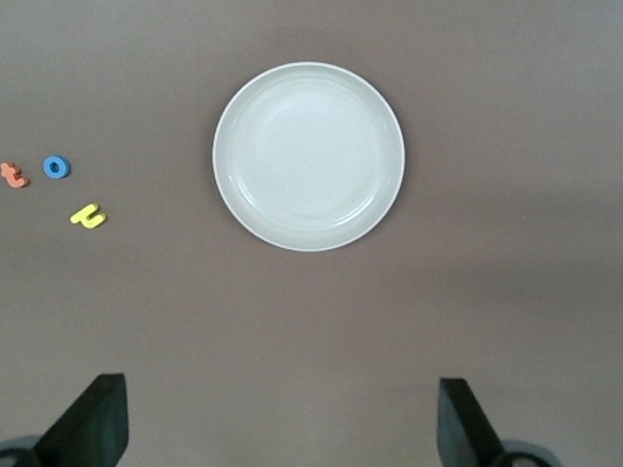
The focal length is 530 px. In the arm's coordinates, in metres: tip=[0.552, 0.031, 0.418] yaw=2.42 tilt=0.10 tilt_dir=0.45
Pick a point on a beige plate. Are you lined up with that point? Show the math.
Beige plate: at (307, 155)
Where the gripper would land: (323, 170)
Offset right in the image: about -0.017 m
Offset up in the image: about 0.017 m
Image right, in the arm's axes = (cos(yaw), sin(yaw)) = (cos(2.42), sin(2.42)) = (-0.751, 0.661)
Image up, in the arm's axes = (-sin(yaw), cos(yaw)) = (-0.661, -0.751)
Move = offset right * image right + offset up * image up = -0.017 * (-0.751, 0.661) + 0.017 * (-0.661, -0.751) = (0.002, -0.024) m
Target = tip + move = (0.552, 0.031) + (0.002, -0.024) = (0.554, 0.007) m
Distance to move = sqrt(0.002^2 + (-0.024)^2) = 0.024 m
Lined up (within 0.02 m)? 0.024 >= 0.02, so no
